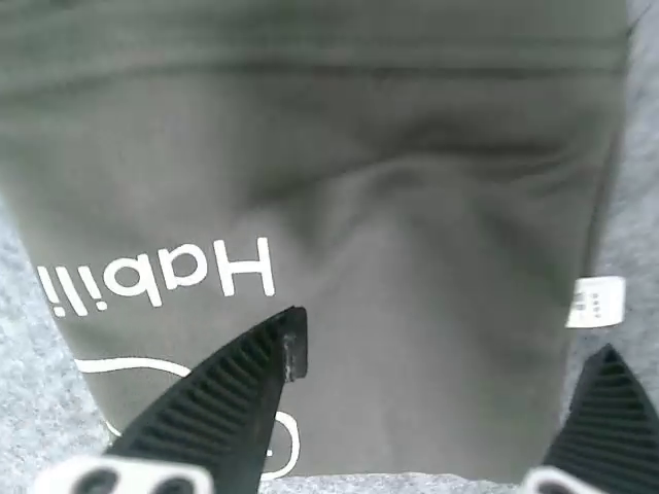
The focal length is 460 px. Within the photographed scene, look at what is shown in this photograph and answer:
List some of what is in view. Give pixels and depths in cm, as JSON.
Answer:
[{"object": "dark shirt", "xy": [413, 196], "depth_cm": 13.6}]

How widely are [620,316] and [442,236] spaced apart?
0.070m

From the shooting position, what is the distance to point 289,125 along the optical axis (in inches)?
5.16

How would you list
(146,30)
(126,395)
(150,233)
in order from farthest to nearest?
(126,395)
(150,233)
(146,30)

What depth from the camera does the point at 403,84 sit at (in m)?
0.125

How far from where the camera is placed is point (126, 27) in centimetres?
12.4

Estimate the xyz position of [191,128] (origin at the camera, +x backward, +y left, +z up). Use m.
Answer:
(-0.133, 0.042, 0.034)

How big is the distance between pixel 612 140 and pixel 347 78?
0.256 feet

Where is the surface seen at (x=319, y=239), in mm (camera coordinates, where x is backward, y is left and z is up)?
(-142, 6, 3)

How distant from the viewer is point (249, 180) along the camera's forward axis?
13.7 cm

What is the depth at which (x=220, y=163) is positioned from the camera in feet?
0.445

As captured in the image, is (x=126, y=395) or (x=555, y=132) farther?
(x=126, y=395)

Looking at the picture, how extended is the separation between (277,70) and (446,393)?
117 millimetres

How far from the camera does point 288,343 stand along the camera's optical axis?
118 mm

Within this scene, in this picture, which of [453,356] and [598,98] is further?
[453,356]

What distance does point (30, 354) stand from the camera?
0.175m

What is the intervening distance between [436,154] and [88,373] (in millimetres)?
140

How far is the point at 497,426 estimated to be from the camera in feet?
0.535
